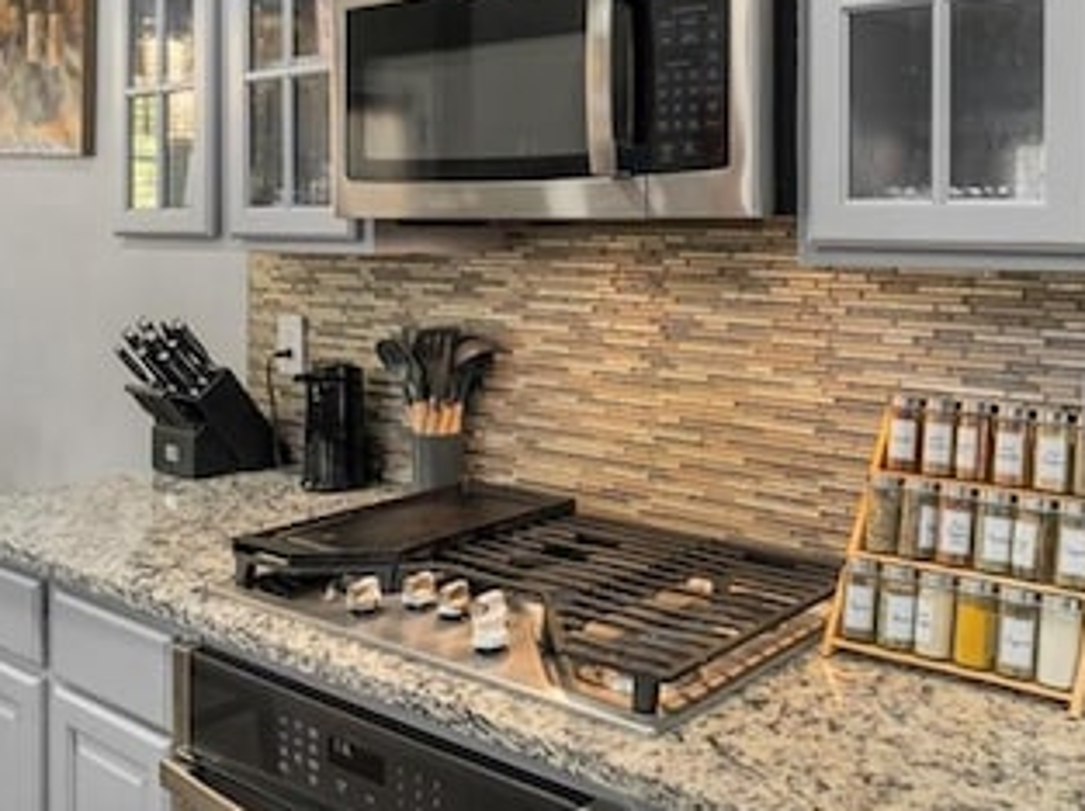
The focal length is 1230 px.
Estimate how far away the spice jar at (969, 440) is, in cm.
145.0
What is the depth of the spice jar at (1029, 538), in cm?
137.4
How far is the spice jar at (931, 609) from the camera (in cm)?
139.9
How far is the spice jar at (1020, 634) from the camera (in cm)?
135.0
